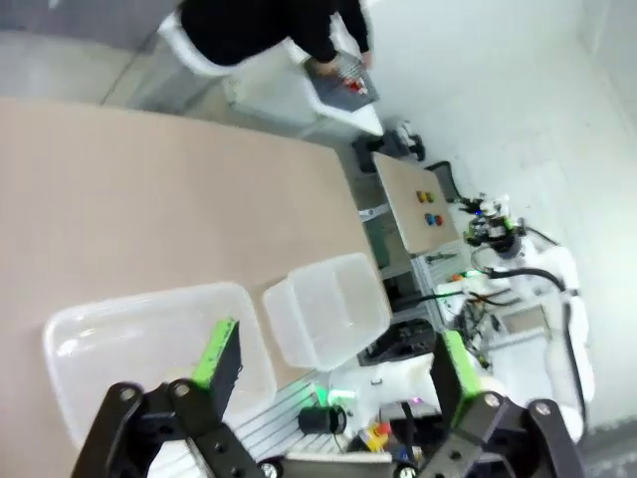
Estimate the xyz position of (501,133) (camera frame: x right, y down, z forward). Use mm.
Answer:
(1746, -1052, 3039)

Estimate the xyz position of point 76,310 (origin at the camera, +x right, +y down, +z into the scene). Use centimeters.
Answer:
(-34.5, 9.4, 42.8)

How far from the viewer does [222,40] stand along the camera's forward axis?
852 millimetres

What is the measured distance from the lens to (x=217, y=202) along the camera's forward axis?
0.722m

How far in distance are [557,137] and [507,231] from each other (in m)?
2.802

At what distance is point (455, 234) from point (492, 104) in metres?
1.520

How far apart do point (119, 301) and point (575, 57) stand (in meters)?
3.893

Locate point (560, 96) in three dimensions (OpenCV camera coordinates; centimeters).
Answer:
(227.1, -138.6, 264.0)

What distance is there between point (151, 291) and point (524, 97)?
11.641 feet

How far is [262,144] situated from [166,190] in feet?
1.133

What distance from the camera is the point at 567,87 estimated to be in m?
2.589

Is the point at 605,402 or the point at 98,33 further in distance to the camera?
the point at 605,402

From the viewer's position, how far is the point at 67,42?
1.345m

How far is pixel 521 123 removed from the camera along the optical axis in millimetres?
2915

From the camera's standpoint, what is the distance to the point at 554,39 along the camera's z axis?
244.5cm

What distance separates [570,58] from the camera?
2.521 meters

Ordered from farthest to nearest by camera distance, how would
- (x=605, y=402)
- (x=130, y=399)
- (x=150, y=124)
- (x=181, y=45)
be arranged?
(x=605, y=402) → (x=181, y=45) → (x=150, y=124) → (x=130, y=399)

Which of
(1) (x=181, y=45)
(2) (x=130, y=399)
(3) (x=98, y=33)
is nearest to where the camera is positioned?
(2) (x=130, y=399)

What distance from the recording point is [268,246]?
31.43 inches

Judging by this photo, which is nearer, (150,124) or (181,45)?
(150,124)

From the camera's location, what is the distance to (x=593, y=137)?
8.172 feet

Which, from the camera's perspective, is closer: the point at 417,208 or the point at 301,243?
the point at 301,243

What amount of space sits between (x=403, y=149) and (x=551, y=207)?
1533mm
